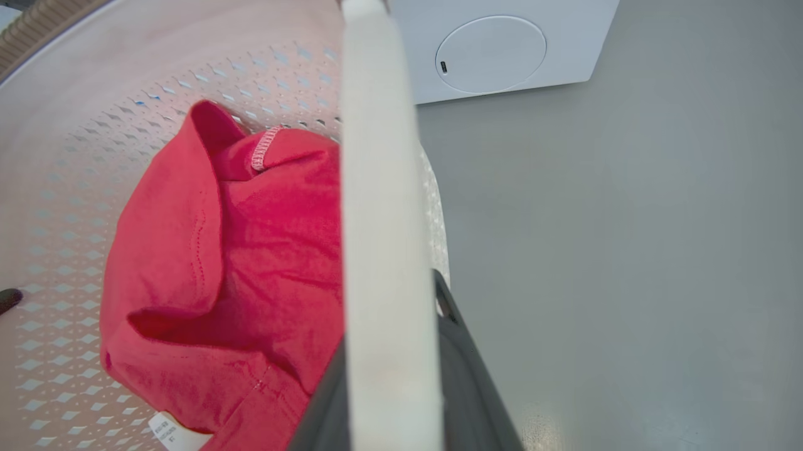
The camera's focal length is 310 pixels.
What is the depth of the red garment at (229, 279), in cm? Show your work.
Physical size ≈ 14.7 cm
Edges: (185, 426), (270, 144)
Size in pixels = √((270 - 185)² + (426 - 144)²) = 295 px
Depth = focal length × physical size / size in pixels = 310 × 14.7 / 295 = 15.4 cm
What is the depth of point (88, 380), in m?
0.19
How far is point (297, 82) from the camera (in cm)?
13.9
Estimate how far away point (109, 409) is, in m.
0.19
